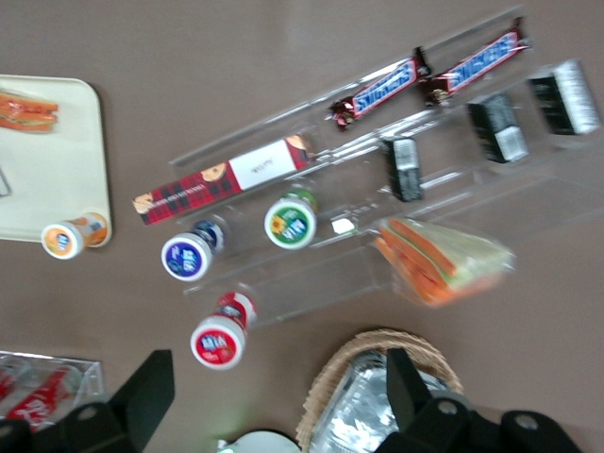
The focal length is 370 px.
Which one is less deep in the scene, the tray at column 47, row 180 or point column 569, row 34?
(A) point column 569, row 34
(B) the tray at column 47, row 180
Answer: A
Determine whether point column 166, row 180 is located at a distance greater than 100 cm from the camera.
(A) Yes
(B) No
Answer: B
